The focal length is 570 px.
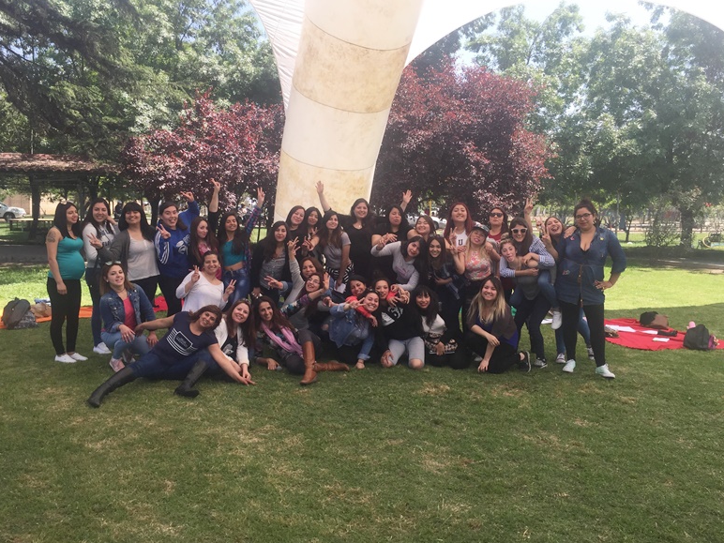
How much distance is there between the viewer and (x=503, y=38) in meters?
28.7

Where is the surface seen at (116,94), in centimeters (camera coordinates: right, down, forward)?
(-619, -447, 1429)

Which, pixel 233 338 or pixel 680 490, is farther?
pixel 233 338

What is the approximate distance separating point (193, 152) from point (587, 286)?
1034cm

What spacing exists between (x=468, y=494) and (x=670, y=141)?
21064 mm

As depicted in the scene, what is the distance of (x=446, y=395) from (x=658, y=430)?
5.09ft

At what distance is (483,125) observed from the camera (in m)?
14.0

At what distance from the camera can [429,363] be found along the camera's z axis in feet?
18.3

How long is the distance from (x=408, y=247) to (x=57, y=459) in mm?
3511

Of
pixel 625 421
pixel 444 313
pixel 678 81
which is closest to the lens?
pixel 625 421

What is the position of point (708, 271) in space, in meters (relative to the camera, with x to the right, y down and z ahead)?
(9.97, 0.00, 16.38)

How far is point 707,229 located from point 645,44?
9184 mm

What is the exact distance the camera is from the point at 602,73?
22.1 metres

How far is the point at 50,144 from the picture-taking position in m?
20.4

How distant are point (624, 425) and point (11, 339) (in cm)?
603

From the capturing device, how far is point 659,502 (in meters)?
3.04

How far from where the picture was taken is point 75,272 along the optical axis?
5.15m

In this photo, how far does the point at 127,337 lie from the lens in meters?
4.68

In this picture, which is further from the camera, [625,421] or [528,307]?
[528,307]

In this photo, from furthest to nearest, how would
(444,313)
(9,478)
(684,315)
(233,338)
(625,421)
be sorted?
1. (684,315)
2. (444,313)
3. (233,338)
4. (625,421)
5. (9,478)

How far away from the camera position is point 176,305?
18.6ft

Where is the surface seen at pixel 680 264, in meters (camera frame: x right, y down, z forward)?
(10.16, -0.21, 18.16)

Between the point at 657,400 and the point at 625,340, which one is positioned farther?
the point at 625,340
